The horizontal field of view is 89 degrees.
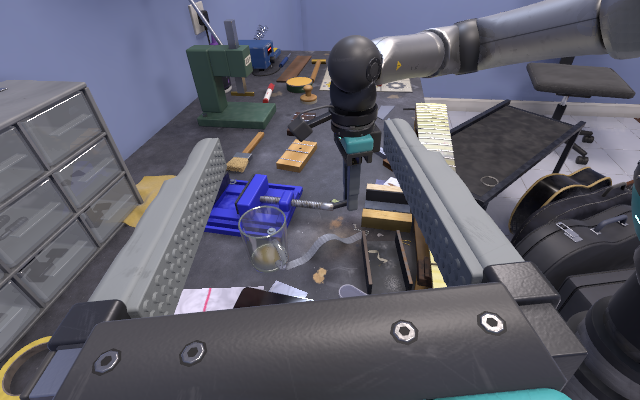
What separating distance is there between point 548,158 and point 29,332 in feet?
8.18

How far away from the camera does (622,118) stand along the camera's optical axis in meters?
2.46

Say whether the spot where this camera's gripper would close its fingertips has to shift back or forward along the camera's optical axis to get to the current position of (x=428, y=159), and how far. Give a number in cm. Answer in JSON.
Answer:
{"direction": "back", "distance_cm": 4.2}

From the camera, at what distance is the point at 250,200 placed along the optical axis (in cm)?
56.0

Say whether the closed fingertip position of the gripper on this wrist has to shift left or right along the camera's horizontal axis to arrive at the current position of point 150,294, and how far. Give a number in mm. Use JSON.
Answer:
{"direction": "left", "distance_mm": 36}

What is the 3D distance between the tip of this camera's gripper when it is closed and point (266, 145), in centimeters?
66.3

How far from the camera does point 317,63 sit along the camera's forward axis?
124.3 centimetres

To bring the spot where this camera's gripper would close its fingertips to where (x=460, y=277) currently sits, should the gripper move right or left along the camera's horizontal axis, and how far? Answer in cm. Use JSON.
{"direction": "right", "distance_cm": 4.5}

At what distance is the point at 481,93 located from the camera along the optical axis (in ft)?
8.33

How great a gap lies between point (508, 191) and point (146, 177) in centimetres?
181.3

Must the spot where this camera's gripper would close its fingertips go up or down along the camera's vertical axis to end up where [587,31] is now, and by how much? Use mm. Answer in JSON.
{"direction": "up", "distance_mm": 174}

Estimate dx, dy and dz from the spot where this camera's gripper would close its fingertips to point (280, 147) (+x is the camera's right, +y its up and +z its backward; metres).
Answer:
(-0.088, 0.100, -0.633)

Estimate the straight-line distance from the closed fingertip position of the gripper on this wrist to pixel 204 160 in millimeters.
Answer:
49

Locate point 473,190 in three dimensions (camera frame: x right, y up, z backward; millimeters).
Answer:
(503, 31, -1073)

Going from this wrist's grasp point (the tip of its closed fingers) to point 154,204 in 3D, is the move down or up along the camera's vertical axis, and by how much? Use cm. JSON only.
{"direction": "down", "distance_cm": 3.0}

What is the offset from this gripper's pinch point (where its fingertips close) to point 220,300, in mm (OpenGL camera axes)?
(-134, -172, -302)

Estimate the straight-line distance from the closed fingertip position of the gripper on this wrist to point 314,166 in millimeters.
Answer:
565

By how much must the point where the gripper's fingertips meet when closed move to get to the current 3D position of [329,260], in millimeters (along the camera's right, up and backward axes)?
(24, -124, -353)

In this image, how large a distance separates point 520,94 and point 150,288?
299.5 cm

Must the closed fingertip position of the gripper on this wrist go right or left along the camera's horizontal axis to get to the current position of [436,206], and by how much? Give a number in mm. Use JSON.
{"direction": "right", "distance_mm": 45}
